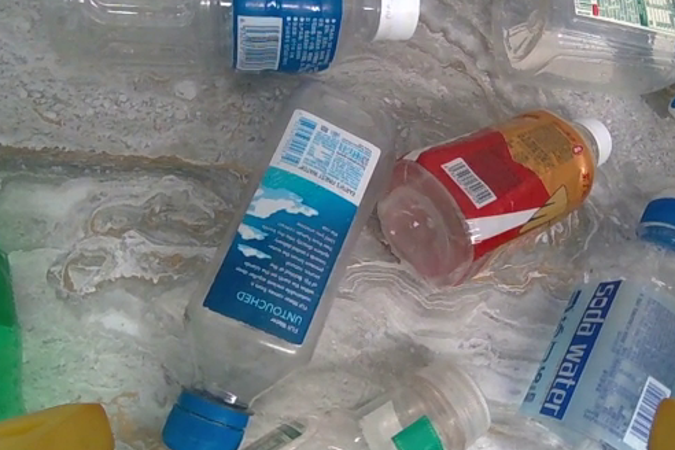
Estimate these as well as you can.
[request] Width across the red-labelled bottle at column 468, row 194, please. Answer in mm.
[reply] 51 millimeters
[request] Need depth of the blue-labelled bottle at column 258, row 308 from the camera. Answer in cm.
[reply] 20.3 centimeters
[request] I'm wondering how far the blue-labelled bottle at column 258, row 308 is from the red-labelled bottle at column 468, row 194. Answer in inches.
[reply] 3.8 inches
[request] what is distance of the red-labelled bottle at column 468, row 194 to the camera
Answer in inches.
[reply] 8.8 inches
